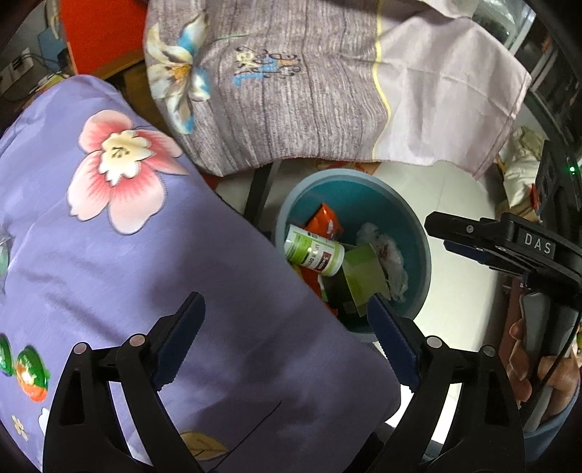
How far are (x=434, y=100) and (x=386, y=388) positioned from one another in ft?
1.740

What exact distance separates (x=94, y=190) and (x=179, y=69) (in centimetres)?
28.7

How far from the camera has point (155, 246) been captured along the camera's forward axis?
0.149 meters

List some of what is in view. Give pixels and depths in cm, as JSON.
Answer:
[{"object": "purple flowered cloth", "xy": [145, 254], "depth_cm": 14.6}, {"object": "teal bin", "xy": [418, 233], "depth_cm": 29.6}, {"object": "grey flowered cloth", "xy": [291, 91], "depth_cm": 29.8}]

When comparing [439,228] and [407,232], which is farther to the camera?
[407,232]

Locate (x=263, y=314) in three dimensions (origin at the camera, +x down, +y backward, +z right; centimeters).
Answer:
(5.4, -14.7, -1.4)

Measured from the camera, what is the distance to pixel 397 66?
33.0 cm

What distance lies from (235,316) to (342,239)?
0.303 meters

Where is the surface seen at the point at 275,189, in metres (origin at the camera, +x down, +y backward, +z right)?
(-0.166, -0.785, -0.030)

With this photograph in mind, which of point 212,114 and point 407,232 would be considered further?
point 212,114

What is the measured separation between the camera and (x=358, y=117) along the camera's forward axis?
0.321 meters

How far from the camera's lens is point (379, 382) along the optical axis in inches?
5.61

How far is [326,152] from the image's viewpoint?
31.1cm

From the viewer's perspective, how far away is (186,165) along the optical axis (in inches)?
8.73

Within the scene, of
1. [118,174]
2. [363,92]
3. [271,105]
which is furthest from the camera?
[363,92]

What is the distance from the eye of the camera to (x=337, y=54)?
0.325 metres

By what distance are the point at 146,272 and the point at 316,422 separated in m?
0.167

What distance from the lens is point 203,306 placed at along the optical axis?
109mm
